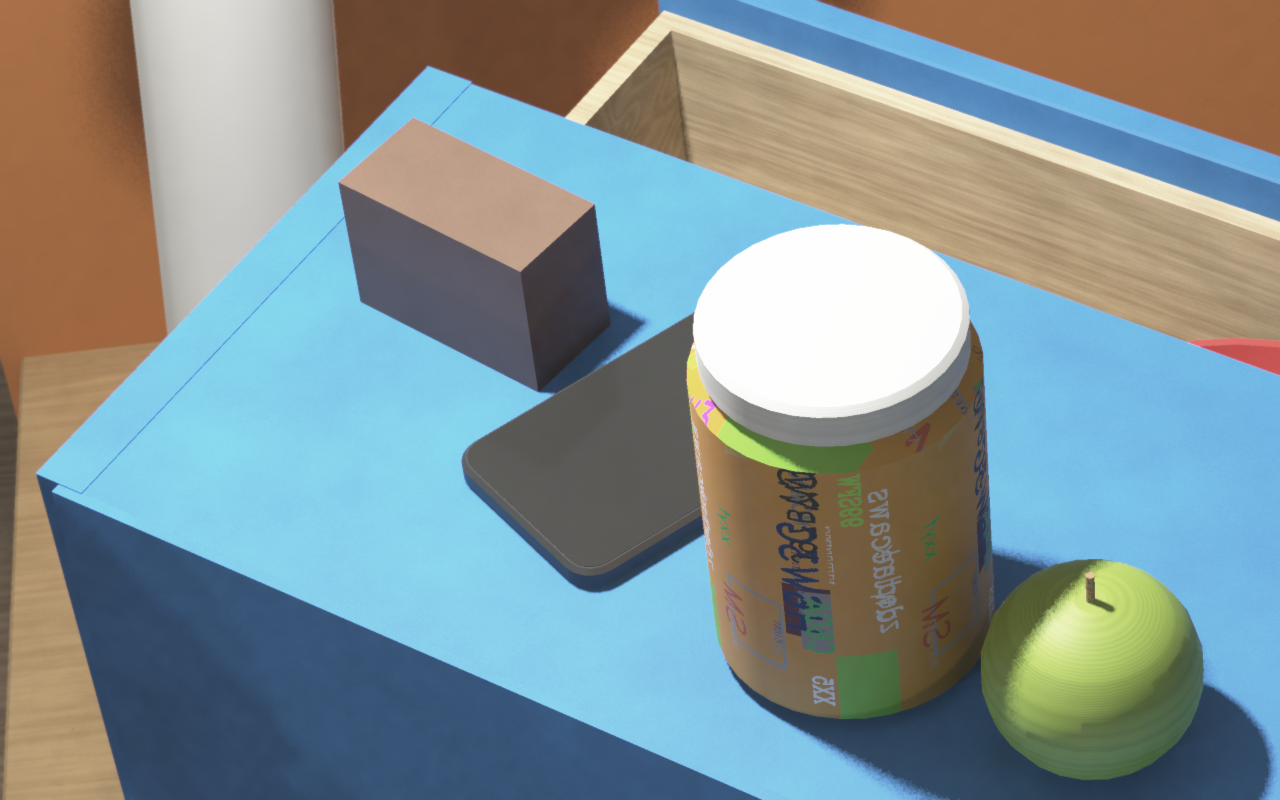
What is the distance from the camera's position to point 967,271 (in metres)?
1.350

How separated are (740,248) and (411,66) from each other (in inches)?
30.38

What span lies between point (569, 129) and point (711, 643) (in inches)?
9.27

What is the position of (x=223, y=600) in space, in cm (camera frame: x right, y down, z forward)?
(-12.7, 6.1, 130.2)

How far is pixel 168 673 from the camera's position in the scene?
1.352 meters

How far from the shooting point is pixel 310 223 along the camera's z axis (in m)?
1.393

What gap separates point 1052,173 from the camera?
1442mm

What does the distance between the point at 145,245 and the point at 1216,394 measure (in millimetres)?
986

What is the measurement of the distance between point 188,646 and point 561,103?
84.4 cm

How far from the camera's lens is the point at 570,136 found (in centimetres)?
141.3

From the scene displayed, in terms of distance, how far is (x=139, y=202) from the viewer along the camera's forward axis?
7.105 ft

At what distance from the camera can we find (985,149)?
145.3cm

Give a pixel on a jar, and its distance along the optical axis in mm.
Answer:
(843, 470), 1144 mm

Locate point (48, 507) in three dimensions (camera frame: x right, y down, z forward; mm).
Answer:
(-185, 34, 1332)

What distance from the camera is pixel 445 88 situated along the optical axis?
1.435 meters

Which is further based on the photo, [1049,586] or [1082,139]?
[1082,139]

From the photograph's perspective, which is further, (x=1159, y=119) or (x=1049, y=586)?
(x=1159, y=119)

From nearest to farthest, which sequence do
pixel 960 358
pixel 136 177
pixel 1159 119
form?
1. pixel 960 358
2. pixel 1159 119
3. pixel 136 177
